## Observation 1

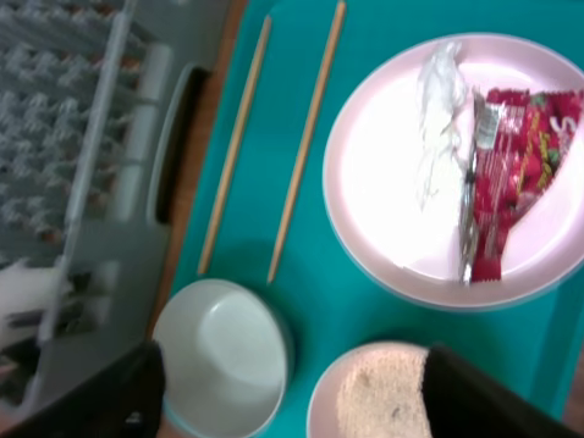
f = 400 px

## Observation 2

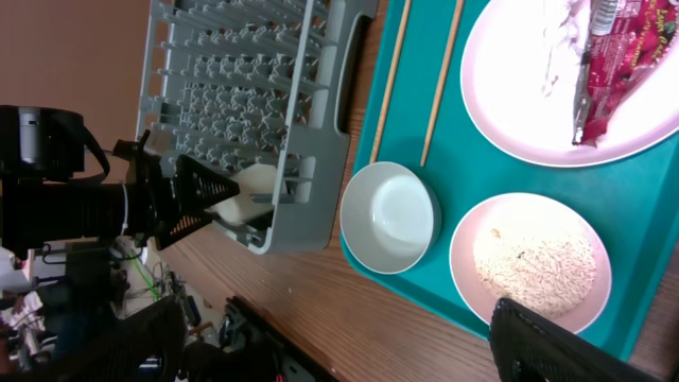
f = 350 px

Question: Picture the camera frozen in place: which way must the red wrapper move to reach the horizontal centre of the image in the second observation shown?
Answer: left

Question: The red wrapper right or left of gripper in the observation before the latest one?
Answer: right

